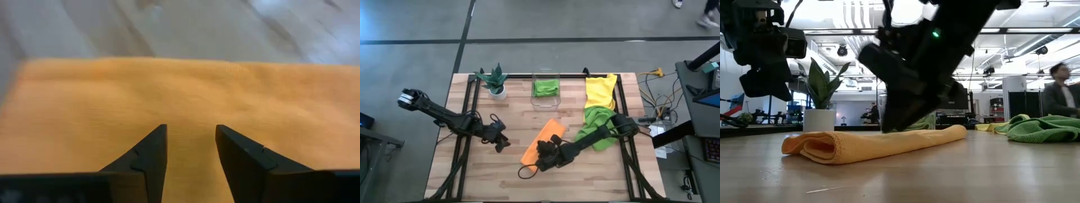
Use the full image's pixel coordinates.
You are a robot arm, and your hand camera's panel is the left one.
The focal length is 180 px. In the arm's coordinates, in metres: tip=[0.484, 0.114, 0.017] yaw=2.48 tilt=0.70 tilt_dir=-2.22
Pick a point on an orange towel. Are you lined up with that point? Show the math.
Orange towel: at (185, 91)
Spot straight below the gripper: (194, 136)
Offset right in the image ≈ -0.006 m
Offset up in the image ≈ 0.034 m
Image right, in the arm's axes = (cos(yaw), sin(yaw)) = (cos(2.48), sin(2.48)) = (-0.789, 0.614)
Image up, in the arm's axes = (-sin(yaw), cos(yaw)) = (-0.614, -0.789)
Move = offset right × image right + offset up × image up = -0.006 × (-0.789, 0.614) + 0.034 × (-0.614, -0.789) = (-0.016, -0.031) m
Goal = tip + move = (0.484, 0.114) + (-0.016, -0.031) = (0.468, 0.083) m
Length of the move = √((-0.016)² + (-0.031)²) = 0.035 m
Lined up (within 0.02 m)? 0.035 ≥ 0.02, so no
